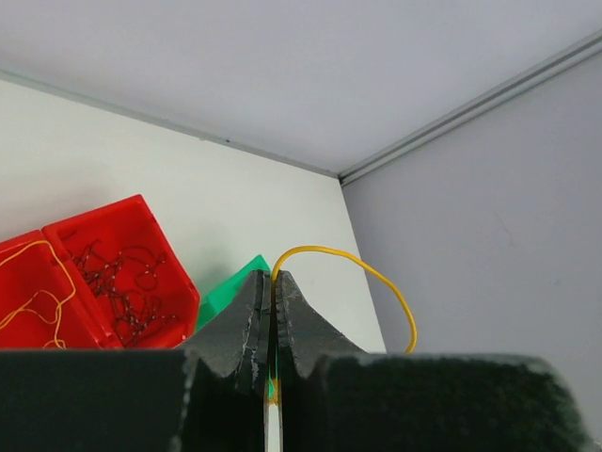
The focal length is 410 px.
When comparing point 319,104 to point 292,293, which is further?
point 319,104

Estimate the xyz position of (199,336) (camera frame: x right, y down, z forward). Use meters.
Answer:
(-0.021, 0.023, 0.084)

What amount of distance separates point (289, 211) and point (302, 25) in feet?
1.134

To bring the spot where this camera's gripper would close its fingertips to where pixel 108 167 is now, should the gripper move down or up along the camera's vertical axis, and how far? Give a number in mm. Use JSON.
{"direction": "up", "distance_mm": 99}

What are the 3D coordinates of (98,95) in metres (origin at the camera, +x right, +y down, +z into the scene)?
(-0.285, -0.183, 0.557)

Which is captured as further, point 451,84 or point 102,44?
point 451,84

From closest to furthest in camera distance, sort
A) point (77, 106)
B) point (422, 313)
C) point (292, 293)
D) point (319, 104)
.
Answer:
point (292, 293) → point (77, 106) → point (319, 104) → point (422, 313)

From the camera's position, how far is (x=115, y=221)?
1.455 ft

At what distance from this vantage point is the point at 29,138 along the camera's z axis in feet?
1.525

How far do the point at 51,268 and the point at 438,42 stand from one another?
2.002 feet

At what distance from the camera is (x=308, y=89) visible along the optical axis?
667mm

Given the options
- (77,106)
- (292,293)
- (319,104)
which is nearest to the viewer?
(292,293)

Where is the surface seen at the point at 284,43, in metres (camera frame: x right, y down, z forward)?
(-0.023, -0.248, 0.559)

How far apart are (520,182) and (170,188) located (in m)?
0.628

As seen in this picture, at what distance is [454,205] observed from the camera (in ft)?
2.802

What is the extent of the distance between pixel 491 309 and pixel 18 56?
2.825 ft

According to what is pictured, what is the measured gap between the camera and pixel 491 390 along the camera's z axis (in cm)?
3.2

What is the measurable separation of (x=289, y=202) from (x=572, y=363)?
57.2 cm

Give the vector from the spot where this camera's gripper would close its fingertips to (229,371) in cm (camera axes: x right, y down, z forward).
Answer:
(0.3, -0.5, -10.8)

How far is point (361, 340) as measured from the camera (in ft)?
2.653

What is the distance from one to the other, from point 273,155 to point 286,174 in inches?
1.86

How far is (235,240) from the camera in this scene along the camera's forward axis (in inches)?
25.75

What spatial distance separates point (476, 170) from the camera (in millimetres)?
829

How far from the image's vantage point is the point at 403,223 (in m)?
0.925

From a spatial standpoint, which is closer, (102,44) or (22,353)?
(22,353)

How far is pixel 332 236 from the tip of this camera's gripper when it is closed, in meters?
0.721

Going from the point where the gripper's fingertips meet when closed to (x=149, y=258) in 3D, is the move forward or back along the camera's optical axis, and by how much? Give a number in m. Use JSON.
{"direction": "forward", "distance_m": 0.320}
